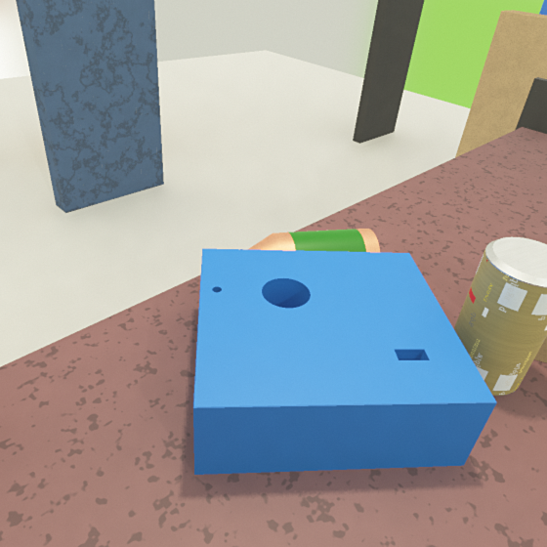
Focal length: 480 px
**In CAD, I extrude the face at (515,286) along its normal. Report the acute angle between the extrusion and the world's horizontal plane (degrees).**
0

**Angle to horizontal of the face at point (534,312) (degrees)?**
90

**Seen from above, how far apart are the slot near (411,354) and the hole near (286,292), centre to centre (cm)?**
10.8

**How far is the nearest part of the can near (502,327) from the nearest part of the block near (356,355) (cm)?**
2.3

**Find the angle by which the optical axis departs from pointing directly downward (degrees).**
55

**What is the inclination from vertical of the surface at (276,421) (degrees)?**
0

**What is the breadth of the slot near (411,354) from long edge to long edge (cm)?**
1.1

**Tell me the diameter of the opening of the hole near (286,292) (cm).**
4.0

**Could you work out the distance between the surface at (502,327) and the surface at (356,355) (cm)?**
12.2

